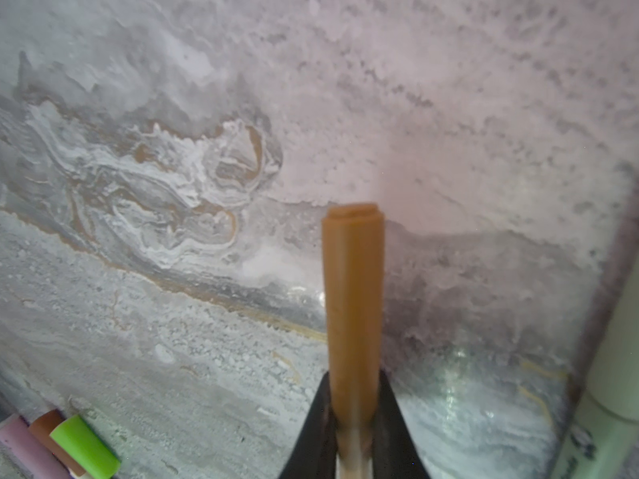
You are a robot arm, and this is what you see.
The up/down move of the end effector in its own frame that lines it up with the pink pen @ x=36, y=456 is 13.7 centimetres down.
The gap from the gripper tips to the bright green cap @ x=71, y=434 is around 18.5 centimetres.
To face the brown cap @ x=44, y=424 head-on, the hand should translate 18.6 centimetres left and 8.0 centimetres down.
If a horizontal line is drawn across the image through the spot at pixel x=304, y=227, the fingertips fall below it.
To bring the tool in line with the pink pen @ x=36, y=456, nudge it left.
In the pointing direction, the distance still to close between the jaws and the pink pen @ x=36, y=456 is 4.5 centimetres.
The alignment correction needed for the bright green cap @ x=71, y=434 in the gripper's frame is 16.5 centimetres left and 7.9 centimetres down.
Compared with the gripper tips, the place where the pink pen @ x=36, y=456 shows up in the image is lower.
